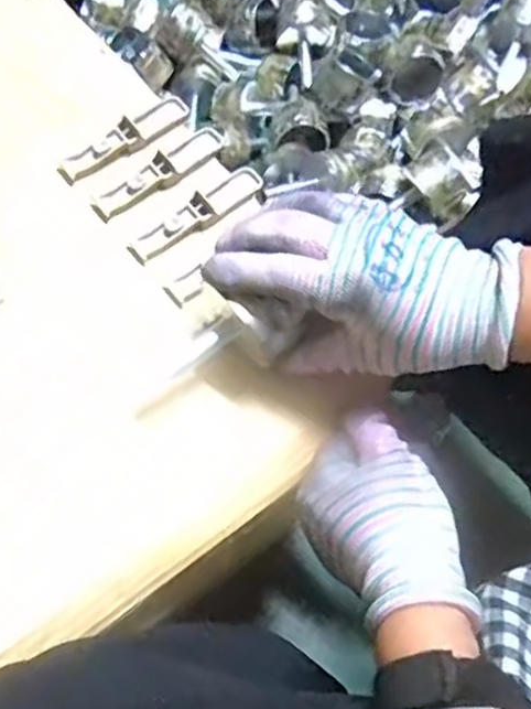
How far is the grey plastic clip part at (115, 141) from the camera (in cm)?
49.4
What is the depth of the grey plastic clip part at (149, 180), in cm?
47.6
